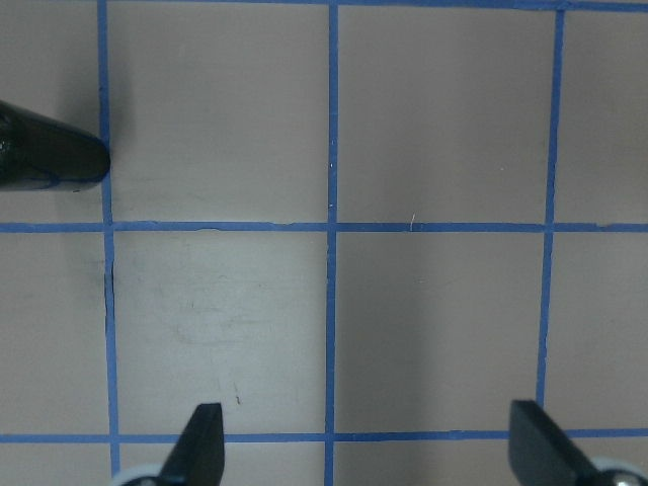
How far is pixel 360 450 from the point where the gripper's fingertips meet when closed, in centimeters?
41.3

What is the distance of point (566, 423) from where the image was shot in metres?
0.54

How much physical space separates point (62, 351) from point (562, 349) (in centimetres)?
55.7

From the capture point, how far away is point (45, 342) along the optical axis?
20.07 inches

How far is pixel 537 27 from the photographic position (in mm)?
499

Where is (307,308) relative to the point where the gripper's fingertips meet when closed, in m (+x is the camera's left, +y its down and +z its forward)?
(0.035, 0.015, 0.356)

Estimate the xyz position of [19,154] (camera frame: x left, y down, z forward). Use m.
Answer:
(0.230, -0.065, 0.348)

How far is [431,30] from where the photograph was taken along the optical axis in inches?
19.50

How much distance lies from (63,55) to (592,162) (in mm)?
577

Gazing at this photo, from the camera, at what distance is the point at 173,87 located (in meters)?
0.49

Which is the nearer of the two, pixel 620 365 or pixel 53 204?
pixel 53 204

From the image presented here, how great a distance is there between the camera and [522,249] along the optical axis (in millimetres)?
519

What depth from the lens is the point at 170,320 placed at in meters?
0.51

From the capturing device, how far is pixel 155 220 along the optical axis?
1.650 ft

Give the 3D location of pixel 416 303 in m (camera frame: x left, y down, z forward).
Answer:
(-0.098, 0.068, 0.520)

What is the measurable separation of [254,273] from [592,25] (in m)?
0.45

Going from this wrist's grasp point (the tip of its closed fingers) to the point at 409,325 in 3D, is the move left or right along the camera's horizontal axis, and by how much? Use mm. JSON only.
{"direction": "right", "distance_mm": 79}

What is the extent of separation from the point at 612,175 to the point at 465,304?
8.45 inches

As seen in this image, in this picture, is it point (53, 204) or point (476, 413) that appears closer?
point (53, 204)

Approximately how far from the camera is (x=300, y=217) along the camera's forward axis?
0.51 m

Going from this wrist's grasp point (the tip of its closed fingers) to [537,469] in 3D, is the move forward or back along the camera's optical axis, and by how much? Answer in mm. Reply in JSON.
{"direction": "back", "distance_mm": 34}

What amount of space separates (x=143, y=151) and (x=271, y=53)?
171 mm

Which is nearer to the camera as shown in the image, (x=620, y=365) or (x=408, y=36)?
(x=408, y=36)

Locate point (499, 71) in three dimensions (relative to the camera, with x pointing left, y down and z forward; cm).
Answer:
(-18.3, -18.3, 50.1)

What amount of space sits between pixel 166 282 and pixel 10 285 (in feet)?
0.55
